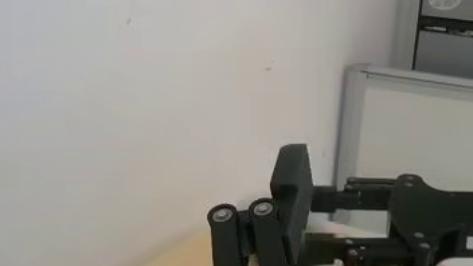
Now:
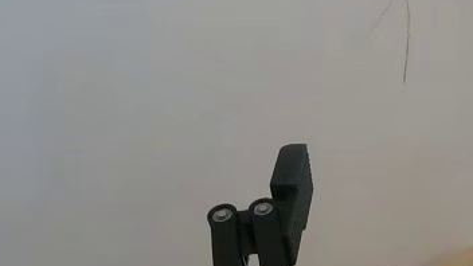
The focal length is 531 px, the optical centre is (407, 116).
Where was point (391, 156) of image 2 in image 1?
[117, 83]
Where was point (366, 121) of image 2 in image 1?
[72, 25]
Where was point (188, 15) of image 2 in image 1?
out of view
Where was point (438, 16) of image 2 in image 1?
out of view
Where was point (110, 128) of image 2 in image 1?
out of view
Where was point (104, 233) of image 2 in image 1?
out of view
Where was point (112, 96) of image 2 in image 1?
out of view
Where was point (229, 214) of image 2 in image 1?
on the gripper
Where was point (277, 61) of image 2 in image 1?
out of view
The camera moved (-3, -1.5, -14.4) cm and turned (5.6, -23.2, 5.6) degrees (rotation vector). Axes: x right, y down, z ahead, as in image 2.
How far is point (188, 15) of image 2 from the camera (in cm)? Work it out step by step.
In image 1: out of view, so can't triangulate
Depth ≈ 40.9 cm
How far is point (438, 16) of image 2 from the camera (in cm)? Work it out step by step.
In image 1: out of view, so can't triangulate
Depth ≈ 71.2 cm
